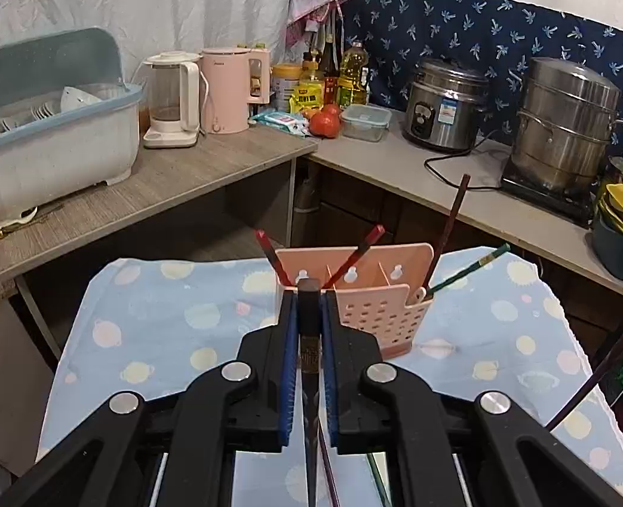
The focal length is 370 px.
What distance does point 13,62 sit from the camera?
1.529 feet

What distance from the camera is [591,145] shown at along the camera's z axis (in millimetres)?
688

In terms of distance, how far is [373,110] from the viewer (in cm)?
111.9

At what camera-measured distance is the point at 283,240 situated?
1.156 m

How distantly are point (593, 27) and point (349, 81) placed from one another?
2.935 feet

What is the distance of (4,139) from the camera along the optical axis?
41.8 cm

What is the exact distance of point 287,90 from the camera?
3.660 ft

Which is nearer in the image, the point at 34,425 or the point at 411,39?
the point at 34,425

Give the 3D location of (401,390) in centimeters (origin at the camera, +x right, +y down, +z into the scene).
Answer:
(1.9, 3.0, 7.3)

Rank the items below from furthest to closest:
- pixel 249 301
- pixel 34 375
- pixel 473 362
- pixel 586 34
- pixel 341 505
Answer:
1. pixel 586 34
2. pixel 34 375
3. pixel 249 301
4. pixel 473 362
5. pixel 341 505

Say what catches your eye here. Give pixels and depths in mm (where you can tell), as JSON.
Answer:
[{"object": "pink utensil holder", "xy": [368, 313], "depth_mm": 403}, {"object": "dark chopstick", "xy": [310, 415]}, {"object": "counter", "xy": [165, 331], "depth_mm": 470}]

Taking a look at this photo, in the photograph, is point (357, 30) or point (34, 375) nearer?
point (34, 375)

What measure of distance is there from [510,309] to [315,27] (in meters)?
1.224

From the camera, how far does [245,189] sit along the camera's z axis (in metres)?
1.167

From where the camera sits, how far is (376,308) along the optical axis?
15.76 inches

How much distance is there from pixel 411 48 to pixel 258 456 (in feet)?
4.542

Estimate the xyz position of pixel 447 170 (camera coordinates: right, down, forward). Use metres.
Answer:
(0.381, -0.225, 0.957)

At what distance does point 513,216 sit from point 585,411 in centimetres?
51.8
